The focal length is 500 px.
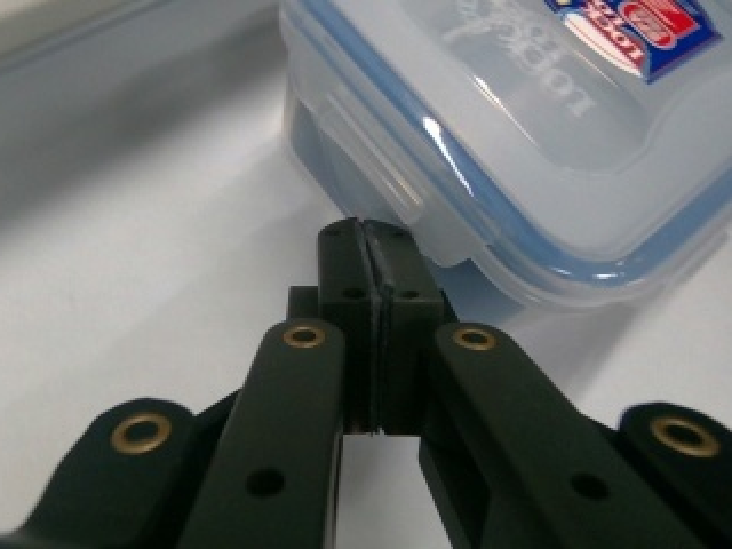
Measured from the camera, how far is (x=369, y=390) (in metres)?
0.082

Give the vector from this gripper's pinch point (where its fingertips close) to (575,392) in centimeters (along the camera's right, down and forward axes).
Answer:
(5.1, 2.7, 1.6)

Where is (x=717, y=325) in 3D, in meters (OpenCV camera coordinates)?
(0.100, 0.015, 0.149)

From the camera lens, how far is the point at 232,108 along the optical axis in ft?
0.446

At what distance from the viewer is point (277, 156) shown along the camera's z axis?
134 millimetres

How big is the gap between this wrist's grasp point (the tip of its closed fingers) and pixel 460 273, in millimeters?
25

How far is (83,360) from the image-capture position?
101 mm

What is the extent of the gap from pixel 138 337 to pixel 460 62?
0.087m

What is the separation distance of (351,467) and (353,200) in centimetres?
6.2

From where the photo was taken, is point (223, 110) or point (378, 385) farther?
point (223, 110)

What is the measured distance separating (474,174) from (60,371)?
0.091m

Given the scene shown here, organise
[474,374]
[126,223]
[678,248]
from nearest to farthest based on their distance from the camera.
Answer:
[474,374] → [678,248] → [126,223]

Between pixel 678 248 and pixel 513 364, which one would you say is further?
pixel 678 248

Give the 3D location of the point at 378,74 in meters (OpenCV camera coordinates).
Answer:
(0.002, -0.037, 0.092)

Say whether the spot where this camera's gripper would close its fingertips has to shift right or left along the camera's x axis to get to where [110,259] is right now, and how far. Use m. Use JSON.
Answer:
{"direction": "left", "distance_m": 0.060}

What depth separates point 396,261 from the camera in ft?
0.297

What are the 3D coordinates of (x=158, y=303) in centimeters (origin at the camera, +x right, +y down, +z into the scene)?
(-4.7, 0.7, 11.0)

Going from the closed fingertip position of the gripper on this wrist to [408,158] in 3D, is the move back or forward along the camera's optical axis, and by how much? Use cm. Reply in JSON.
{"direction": "back", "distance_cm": 2.5}

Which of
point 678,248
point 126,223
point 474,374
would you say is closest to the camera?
point 474,374

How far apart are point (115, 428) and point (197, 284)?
0.061m

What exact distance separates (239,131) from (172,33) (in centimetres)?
3.9

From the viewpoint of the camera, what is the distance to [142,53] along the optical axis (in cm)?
13.5

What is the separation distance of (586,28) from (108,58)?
12.0 cm

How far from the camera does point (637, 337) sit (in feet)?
0.458

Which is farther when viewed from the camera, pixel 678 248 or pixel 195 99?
pixel 195 99

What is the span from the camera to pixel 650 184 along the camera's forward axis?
9.3 cm

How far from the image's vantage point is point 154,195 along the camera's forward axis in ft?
0.393
